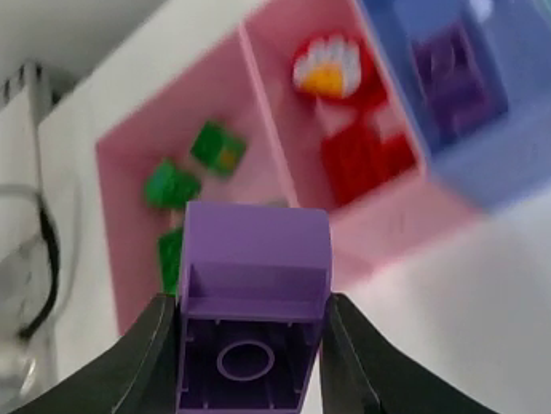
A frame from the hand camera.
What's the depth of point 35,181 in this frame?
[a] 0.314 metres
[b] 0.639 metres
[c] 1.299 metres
[b]
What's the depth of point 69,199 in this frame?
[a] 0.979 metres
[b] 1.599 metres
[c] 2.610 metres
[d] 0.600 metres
[d]
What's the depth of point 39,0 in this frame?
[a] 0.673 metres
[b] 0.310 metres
[a]
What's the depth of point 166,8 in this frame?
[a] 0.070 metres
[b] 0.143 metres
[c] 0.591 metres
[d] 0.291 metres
[c]
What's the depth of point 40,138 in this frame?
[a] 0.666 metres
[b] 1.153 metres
[a]
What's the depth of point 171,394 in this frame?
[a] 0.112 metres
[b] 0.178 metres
[a]
